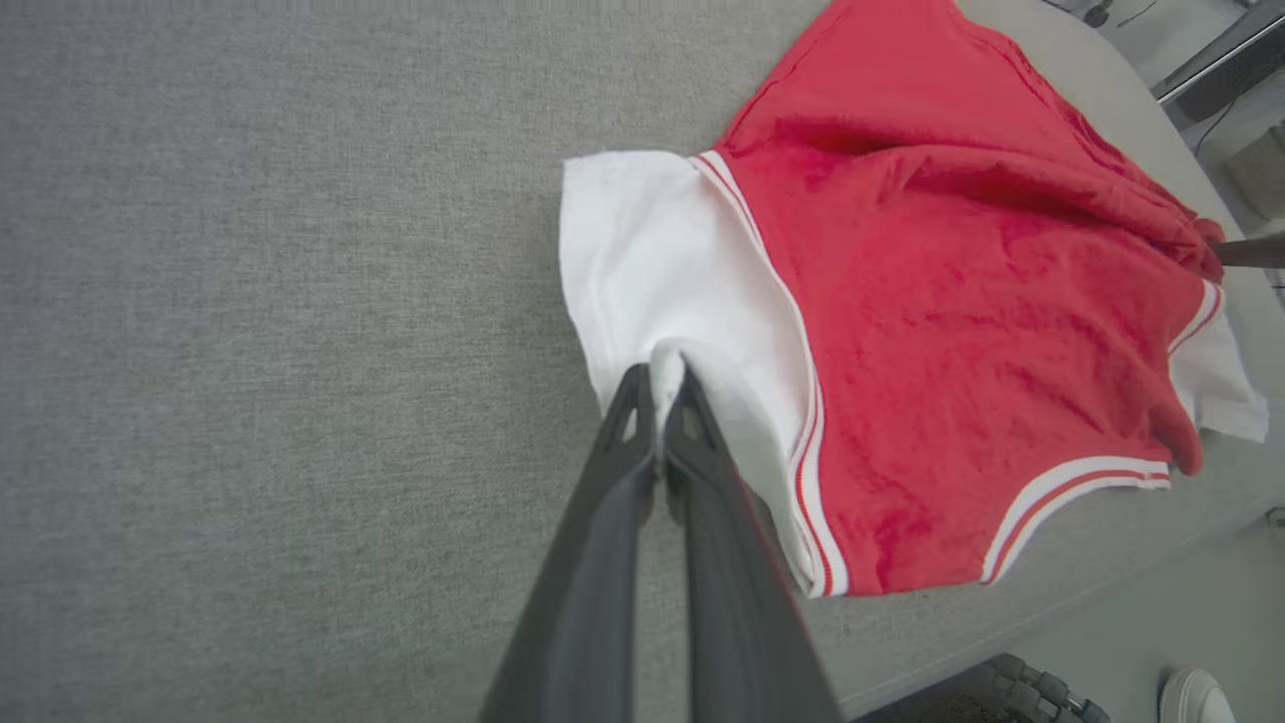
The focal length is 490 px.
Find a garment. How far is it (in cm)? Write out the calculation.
Position in the image: (921, 277)
Endpoints: (779, 65), (1027, 538)
Apparent size = √((1027 − 779)² + (538 − 65)²) = 534 px
True size ≈ 24.0 cm
Distance from the camera = focal length × true size / apparent size = 490 × 24.0 / 534 = 22.0 cm
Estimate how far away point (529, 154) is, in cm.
18.1
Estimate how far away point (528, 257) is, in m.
0.169
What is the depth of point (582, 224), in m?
0.152
